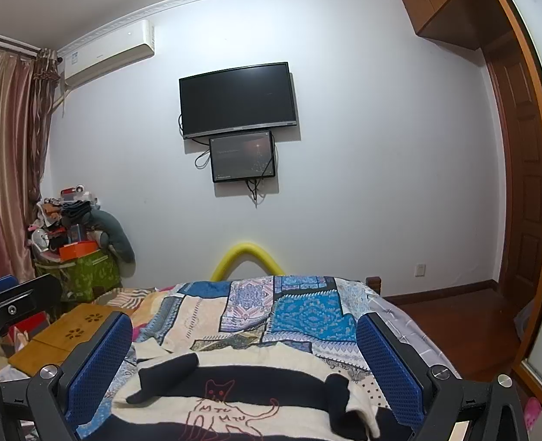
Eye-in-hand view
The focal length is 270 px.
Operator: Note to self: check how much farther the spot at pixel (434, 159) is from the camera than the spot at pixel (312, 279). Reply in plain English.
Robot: Just about 0.66 m.
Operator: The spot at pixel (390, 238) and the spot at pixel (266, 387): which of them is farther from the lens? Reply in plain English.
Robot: It's the spot at pixel (390, 238).
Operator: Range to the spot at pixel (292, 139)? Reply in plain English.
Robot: 1.66 m or so.
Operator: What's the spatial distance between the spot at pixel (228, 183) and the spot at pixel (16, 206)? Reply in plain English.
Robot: Just about 1.64 m.
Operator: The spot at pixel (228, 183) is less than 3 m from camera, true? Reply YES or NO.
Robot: YES
